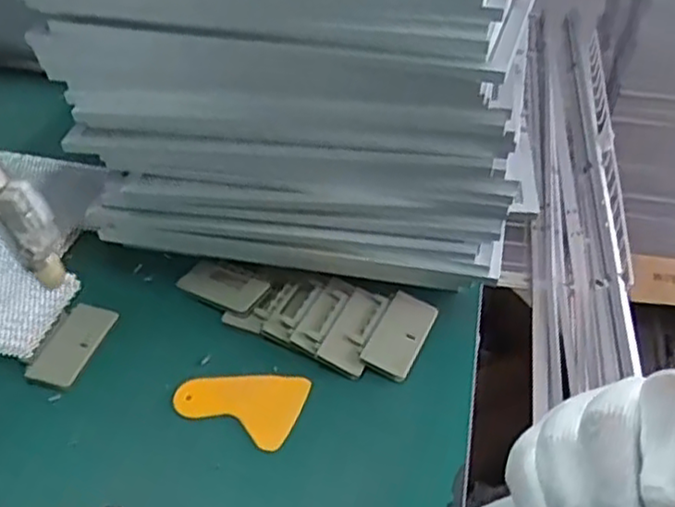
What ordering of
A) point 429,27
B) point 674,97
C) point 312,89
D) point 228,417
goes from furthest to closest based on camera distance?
point 674,97 > point 228,417 > point 312,89 > point 429,27

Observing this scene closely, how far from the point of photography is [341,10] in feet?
1.426

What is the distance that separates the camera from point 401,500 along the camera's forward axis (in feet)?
1.659

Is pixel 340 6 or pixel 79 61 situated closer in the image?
pixel 340 6

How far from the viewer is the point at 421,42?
0.437 m

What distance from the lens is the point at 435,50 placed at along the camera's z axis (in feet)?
1.442

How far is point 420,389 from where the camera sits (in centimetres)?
57.1

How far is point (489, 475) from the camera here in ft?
3.880

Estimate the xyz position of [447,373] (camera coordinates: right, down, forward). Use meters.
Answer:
(0.090, 0.099, 0.579)

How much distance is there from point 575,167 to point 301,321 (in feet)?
2.237

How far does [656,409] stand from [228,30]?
14.05 inches

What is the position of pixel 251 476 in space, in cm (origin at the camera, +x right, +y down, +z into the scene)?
(-6.4, 16.5, 52.1)

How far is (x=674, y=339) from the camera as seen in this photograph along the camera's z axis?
3.809 ft

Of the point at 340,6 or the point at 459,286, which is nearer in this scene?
the point at 340,6

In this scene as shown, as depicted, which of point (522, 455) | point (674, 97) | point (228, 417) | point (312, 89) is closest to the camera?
point (522, 455)

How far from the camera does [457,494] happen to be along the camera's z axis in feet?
1.641

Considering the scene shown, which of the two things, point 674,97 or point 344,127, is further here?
point 674,97

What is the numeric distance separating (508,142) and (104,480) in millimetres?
384

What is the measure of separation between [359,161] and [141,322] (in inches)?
9.97

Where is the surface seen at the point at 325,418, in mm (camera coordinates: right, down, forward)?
(-10, 131, 559)

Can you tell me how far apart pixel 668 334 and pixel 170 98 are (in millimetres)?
957

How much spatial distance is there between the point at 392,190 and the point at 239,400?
206 mm

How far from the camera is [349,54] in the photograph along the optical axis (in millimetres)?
459
